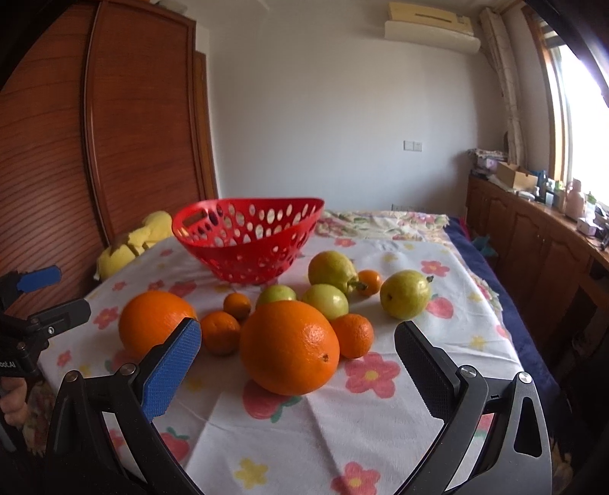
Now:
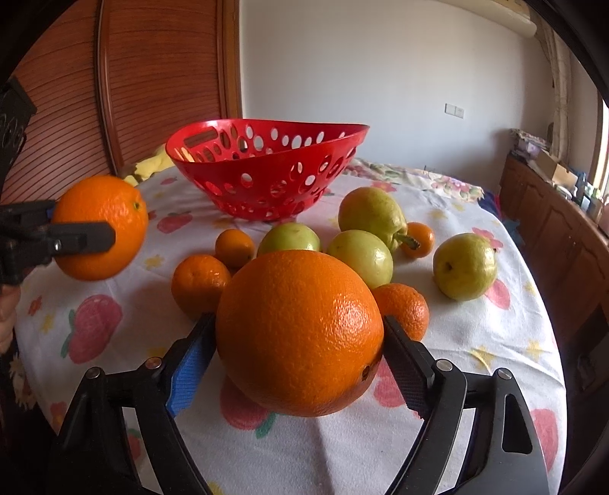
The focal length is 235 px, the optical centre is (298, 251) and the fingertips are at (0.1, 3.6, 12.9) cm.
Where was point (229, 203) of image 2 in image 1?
[226, 274]
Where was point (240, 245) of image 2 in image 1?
[241, 303]
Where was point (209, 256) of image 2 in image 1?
[223, 312]
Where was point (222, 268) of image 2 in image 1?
[233, 319]
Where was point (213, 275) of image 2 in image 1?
[229, 323]
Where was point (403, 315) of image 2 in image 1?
[352, 331]
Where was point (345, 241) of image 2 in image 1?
[312, 293]
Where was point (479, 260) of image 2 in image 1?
[411, 287]
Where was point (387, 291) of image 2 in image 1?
[341, 318]
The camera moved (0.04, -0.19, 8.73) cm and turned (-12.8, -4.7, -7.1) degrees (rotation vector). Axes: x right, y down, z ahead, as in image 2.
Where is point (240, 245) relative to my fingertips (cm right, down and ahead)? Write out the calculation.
In image 1: (241, 303)
Lens distortion: too large to triangulate
Depth ≈ 19.0 cm
Right of the camera = (x − centre x) × depth / focal length = (240 − 298) × 19.0 / 235 = -4.7 cm
Down from the camera = (y − centre y) × depth / focal length = (245 − 251) × 19.0 / 235 = -0.5 cm
Offset = (right, down, depth) − fingertips = (-4.7, -0.5, 19.0) − (0.1, 3.6, 12.9) = (-4.8, -4.1, 6.1) cm
Between the fingers? no
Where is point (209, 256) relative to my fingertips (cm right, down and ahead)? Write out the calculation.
In image 1: (223, 312)
Lens distortion: too large to triangulate
Depth ≈ 15.7 cm
Right of the camera ≈ -6.2 cm
Down from the camera ≈ 0.4 cm
Offset = (right, down, depth) − fingertips = (-6.2, 0.4, 15.7) − (0.1, 3.6, 12.9) = (-6.3, -3.2, 2.8) cm
Between the fingers? no
